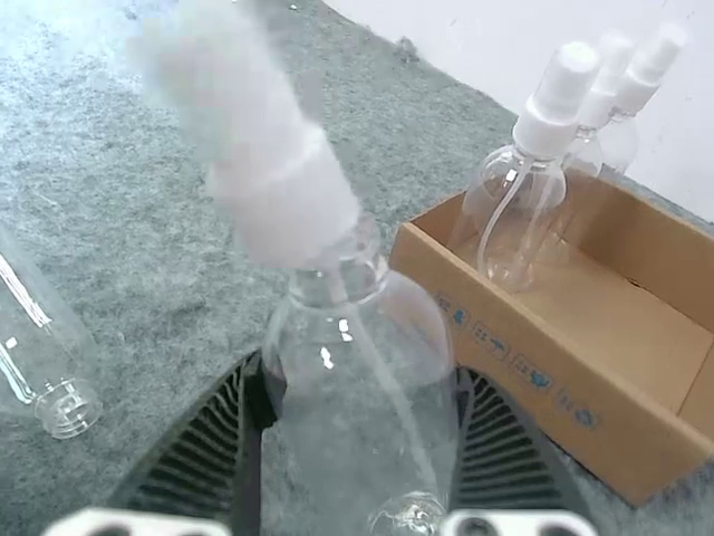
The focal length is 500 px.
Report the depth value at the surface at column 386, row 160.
Around 17 in.
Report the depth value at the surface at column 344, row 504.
Around 5 in.
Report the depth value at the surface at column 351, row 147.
Around 17 in.
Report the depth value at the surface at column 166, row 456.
Around 4 in.
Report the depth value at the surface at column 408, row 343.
Around 4 in.
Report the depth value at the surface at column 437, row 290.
Around 10 in.
